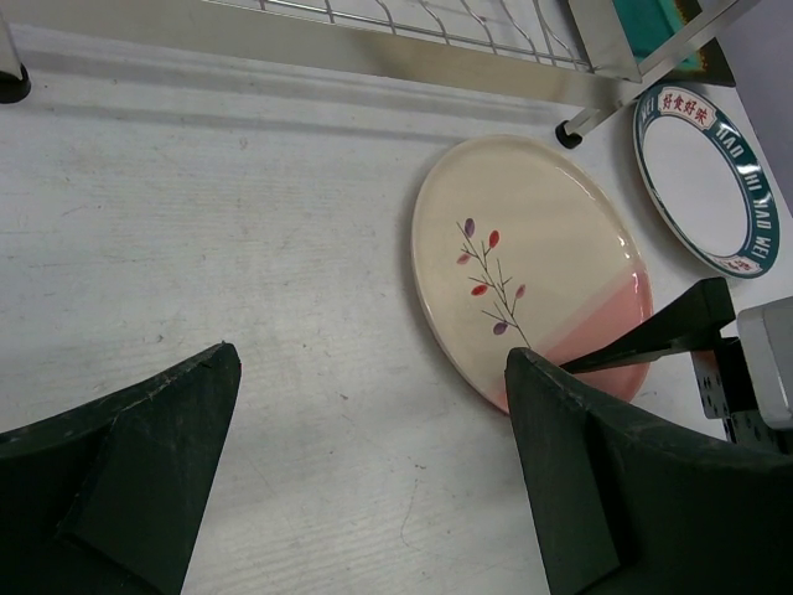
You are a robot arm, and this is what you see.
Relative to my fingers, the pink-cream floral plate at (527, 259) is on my right.
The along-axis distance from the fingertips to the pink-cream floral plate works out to 160 millimeters.
